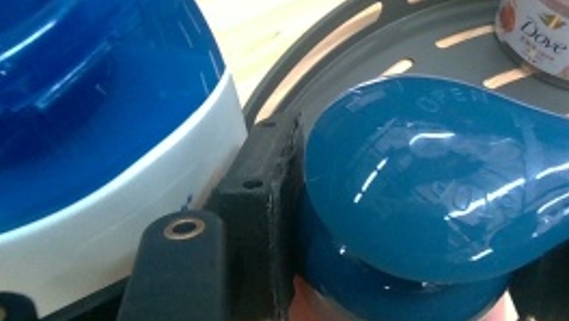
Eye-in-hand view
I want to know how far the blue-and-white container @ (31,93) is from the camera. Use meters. 0.052m
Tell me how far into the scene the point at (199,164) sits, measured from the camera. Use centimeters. 7.3cm
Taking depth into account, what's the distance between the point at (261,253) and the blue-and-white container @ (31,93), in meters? 0.040m
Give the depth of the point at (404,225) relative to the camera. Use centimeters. 4.9cm
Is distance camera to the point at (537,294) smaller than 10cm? yes
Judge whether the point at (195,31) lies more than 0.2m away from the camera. no
